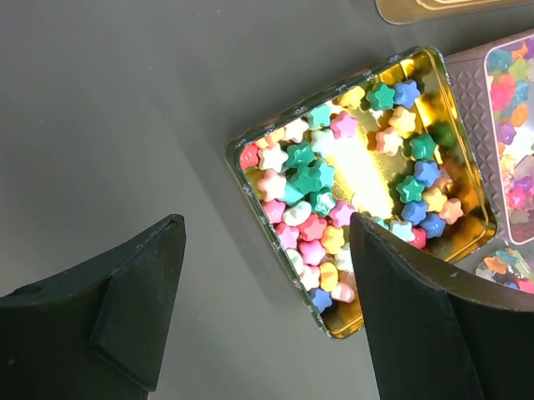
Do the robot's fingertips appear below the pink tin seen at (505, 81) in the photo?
Yes.
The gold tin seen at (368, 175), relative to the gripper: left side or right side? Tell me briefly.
I'd say right.
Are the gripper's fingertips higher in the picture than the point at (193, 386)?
Yes.
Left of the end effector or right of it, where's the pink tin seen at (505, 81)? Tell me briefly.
Hmm, right.
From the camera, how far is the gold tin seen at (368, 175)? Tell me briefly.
It's about 0.315 m away.
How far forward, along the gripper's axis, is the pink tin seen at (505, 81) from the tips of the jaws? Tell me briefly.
Estimated 0.198 m.
